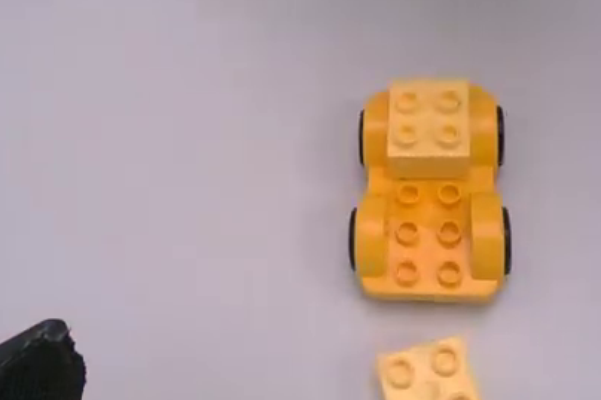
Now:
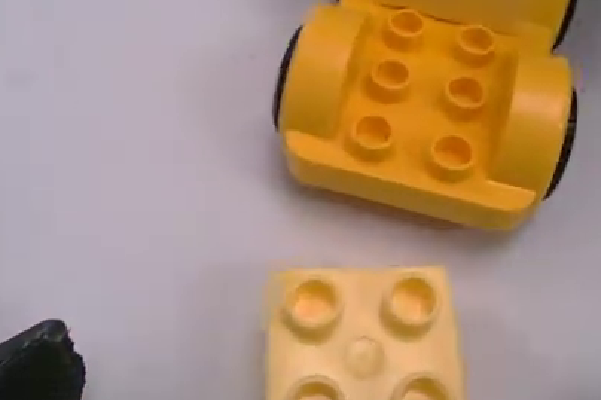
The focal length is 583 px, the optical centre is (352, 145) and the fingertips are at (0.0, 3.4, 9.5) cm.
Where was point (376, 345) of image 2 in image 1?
[433, 384]
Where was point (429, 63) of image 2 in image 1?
[426, 213]
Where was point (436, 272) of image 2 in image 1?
[455, 341]
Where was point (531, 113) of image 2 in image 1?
[483, 234]
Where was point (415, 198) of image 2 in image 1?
[435, 297]
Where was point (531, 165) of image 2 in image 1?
[490, 266]
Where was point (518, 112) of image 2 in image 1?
[476, 236]
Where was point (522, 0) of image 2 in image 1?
[469, 161]
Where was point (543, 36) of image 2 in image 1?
[487, 173]
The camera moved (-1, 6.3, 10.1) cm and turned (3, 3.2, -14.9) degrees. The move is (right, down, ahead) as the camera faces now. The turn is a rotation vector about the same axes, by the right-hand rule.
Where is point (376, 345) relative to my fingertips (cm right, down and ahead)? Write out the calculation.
Same point in image 1: (433, 384)
Lens distortion: small
Without the rotation = (433, 384) rotated by (-3, -3.2, 14.9) degrees = (333, 428)
Parallax in y = 428 − 345 = 83 px
Pixels from centre = 428 − 145 = 283 px
Depth = (focal length × move down − pixels from centre × move ahead) ÷ parallax = (583 × 6.3 − 283 × 10.1) ÷ 83 = (3672.9 − 2858.3) ÷ 83 = 814.6 ÷ 83 = 9.8 cm
Right of the camera = (x − centre x) × depth ÷ focal length = (376 − 352) × 9.8 ÷ 583 = 0.4 cm
Down from the camera = (y − centre y) × depth ÷ focal length = (345 − 145) × 9.8 ÷ 583 = 3.4 cm
From the fingertips = (right, down, depth) − fingertips = (0.4, 3.4, 9.8) − (0.0, 3.4, 9.5) = (0.4, 0.0, 0.3) cm
Between the fingers? yes
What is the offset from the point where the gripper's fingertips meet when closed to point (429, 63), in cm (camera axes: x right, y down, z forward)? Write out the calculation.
Same point in image 1: (426, 213)
Lens distortion: small
Without the rotation = (426, 213) rotated by (-3, -3.2, 14.9) degrees = (370, 256)
Parallax in y = 256 − 63 = 193 px
Pixels from centre = 256 − 145 = 111 px
Depth = (focal length × move down − pixels from centre × move ahead) ÷ parallax = (583 × 6.3 − 111 × 10.1) ÷ 193 = (3672.9 − 1121.1) ÷ 193 = 2551.8 ÷ 193 = 13.2 cm
Right of the camera = (x − centre x) × depth ÷ focal length = (429 − 352) × 13.2 ÷ 583 = 1.7 cm
Down from the camera = (y − centre y) × depth ÷ focal length = (63 − 145) × 13.2 ÷ 583 = -1.9 cm
From the fingertips = (right, down, depth) − fingertips = (1.7, -1.9, 13.2) − (0.0, 3.4, 9.5) = (1.7, -5.3, 3.7) cm
Between the fingers? no
